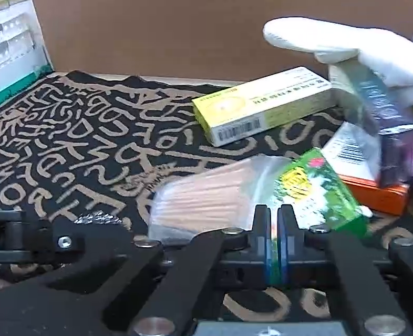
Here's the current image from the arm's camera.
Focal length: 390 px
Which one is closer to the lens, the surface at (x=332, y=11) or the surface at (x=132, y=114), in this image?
The surface at (x=332, y=11)
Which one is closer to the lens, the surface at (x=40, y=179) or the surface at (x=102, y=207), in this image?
The surface at (x=102, y=207)
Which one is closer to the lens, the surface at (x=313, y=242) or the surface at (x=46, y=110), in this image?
The surface at (x=313, y=242)
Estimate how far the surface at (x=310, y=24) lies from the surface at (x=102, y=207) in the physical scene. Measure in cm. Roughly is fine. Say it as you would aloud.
Twenty centimetres
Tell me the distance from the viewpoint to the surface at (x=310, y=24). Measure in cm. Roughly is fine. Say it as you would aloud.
Twenty-four centimetres
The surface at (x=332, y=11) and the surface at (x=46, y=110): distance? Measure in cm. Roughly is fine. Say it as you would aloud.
Thirty-nine centimetres
